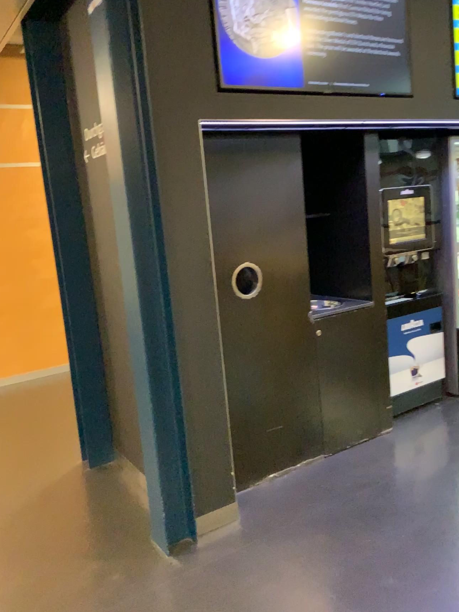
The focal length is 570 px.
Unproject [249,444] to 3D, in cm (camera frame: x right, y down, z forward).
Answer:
(11, 74, 303)

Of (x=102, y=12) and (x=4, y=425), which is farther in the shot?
(x=4, y=425)

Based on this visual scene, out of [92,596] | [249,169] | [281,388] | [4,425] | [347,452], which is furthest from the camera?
[4,425]

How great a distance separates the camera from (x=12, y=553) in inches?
102

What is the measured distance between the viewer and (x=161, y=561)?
2465 millimetres

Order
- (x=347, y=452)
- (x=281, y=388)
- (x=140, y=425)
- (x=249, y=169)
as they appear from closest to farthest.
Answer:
(x=140, y=425) < (x=249, y=169) < (x=281, y=388) < (x=347, y=452)

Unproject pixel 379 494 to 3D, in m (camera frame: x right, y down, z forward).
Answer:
(0.75, 0.93, 2.82)

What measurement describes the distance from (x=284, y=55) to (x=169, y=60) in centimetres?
63

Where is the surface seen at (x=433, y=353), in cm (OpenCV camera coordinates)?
(142, 33, 394)

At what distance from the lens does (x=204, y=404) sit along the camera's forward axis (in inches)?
102

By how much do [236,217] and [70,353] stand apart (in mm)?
1363

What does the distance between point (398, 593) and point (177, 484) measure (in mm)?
1001

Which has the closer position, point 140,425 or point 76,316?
point 140,425

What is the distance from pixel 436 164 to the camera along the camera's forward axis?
3.70m

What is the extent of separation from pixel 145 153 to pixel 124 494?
1.81 m

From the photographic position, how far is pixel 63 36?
3.00m

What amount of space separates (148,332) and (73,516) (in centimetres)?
116

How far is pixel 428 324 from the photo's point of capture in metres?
3.87

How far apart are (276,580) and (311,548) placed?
259 mm

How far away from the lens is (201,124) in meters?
2.49

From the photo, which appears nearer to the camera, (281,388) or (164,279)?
(164,279)

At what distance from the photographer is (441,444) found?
10.8 ft

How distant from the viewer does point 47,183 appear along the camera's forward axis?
131 inches
